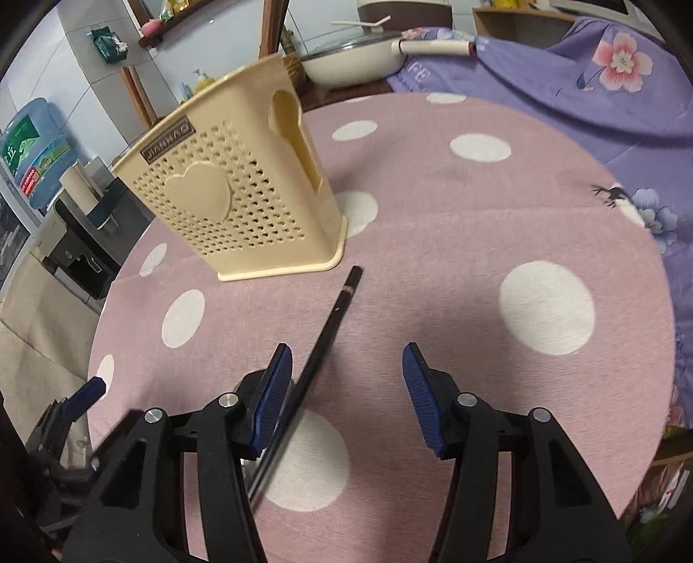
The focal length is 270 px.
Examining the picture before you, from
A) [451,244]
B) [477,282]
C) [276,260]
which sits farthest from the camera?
[276,260]

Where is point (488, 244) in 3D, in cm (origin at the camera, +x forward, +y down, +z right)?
(17.6, -2.6, 10.5)

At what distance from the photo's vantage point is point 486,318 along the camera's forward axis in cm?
14.7

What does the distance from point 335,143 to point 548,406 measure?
38.5 cm

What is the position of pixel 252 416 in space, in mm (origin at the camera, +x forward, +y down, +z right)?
(71, 43, -29)

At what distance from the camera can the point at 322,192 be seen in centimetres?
18.9

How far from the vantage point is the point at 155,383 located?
0.201 meters

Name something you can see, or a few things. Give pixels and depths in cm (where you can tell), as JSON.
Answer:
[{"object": "purple floral cloth", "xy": [585, 78]}, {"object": "white pan", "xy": [351, 63], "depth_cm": 47.1}, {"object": "black chopstick", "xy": [329, 329], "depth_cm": 17.1}]

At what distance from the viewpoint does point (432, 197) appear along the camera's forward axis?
22.2cm

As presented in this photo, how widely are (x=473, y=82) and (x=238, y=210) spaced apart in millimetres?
590

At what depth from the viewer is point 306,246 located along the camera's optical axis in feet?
0.637

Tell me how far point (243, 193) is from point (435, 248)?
0.140 m

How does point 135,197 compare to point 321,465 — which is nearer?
point 321,465

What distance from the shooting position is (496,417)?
64mm

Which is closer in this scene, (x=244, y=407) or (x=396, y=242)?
(x=244, y=407)

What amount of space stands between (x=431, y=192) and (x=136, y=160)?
0.796 ft

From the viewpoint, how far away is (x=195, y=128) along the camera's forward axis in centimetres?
11.1

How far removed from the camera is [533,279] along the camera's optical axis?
148mm
